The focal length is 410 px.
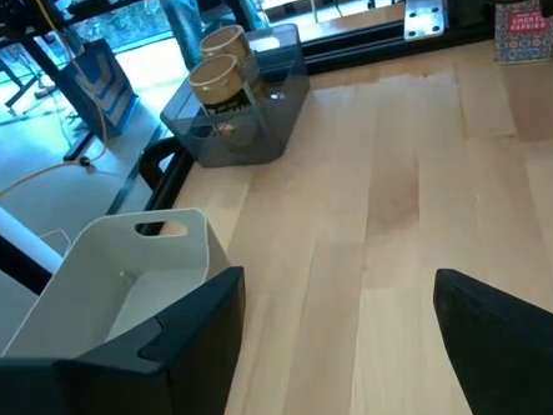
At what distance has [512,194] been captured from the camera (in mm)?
339

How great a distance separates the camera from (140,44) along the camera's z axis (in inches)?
134.36

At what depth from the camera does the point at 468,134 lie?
0.404m

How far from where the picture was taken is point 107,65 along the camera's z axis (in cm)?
275.1

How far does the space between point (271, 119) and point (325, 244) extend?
0.545ft

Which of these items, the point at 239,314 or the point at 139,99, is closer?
the point at 239,314

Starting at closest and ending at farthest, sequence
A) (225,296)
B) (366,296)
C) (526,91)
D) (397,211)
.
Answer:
(225,296)
(366,296)
(397,211)
(526,91)

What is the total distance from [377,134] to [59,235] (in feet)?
7.075

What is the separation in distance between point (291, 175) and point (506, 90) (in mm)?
252

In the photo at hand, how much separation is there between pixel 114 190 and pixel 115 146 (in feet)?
1.595

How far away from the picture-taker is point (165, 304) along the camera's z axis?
0.392m

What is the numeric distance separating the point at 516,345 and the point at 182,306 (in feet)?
0.204

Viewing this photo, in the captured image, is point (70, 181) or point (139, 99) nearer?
point (70, 181)

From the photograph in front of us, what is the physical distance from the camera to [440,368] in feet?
0.876

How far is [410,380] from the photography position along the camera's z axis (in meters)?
0.268

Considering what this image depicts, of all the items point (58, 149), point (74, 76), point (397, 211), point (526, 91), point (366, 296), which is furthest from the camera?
point (58, 149)

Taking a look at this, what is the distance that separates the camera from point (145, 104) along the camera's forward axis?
9.624 feet

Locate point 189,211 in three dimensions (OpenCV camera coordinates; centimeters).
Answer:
(-7.3, 0.4, 34.4)

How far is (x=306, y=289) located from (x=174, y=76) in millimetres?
3023

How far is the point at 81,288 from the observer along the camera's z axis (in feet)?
1.223

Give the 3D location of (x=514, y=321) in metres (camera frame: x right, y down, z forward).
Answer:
(0.044, 0.021, 0.071)

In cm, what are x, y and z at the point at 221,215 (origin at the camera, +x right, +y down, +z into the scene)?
(-6.1, 0.9, 45.5)

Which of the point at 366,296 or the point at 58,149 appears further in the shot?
the point at 58,149
